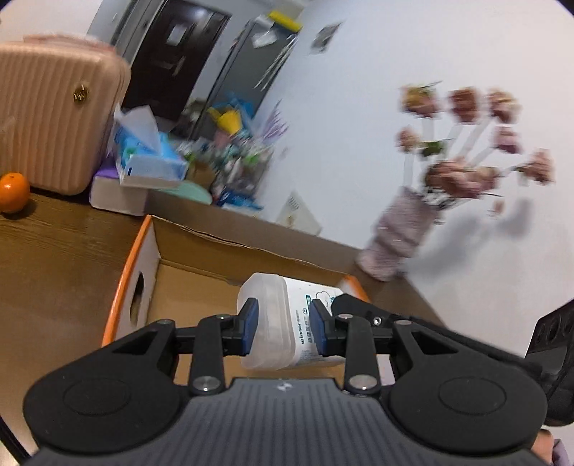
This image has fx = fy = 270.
Depth of pixel (x=364, y=233) from the viewer? [millimetres]
In this image, the depth of pixel (x=364, y=233) is roughly 1039 millimeters.
How far from the camera would you say the pink vase at (x=397, y=236) is? [millimetres]
The estimated depth of the pink vase at (x=397, y=236) from the camera is 600 millimeters.
What's the distance to the open cardboard box at (x=186, y=293) from the camera position? [millimetres]
The depth at the open cardboard box at (x=186, y=293) is 318 millimeters.
Which is further off, the white plastic bottle at (x=287, y=322) or pixel (x=254, y=251)?
Comparing how far the white plastic bottle at (x=287, y=322) and pixel (x=254, y=251) are from the camera, the farther is pixel (x=254, y=251).
Say the depth of pixel (x=213, y=151). [millimetres]
The depth at pixel (x=213, y=151) is 2476 millimeters.
What's the range from the camera to pixel (x=244, y=123)? [millimetres]
Looking through the camera, pixel (x=244, y=123) is about 2229 millimeters away.
Distance from the open cardboard box at (x=186, y=293) to the pink vase at (x=397, y=236)? [millimetres]
The pink vase at (x=397, y=236) and the open cardboard box at (x=186, y=293) are 488 millimeters apart.
